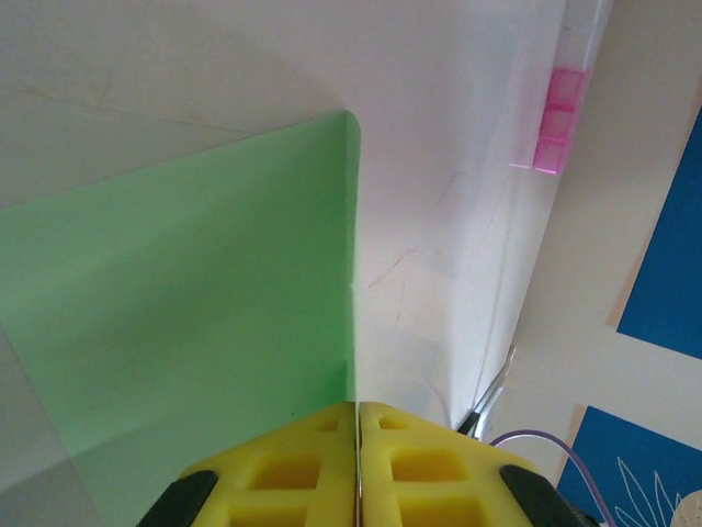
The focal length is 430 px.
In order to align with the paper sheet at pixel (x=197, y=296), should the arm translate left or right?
left
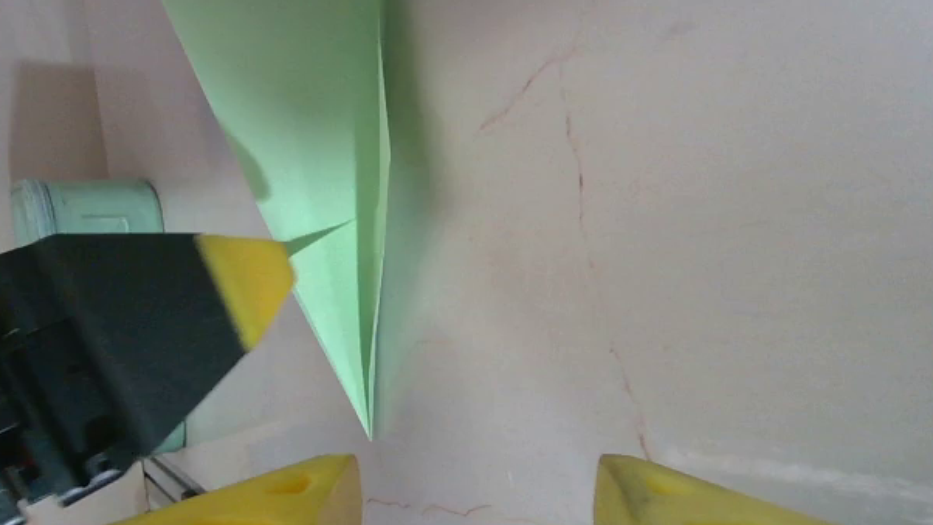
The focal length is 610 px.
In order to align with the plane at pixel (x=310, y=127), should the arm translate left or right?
left
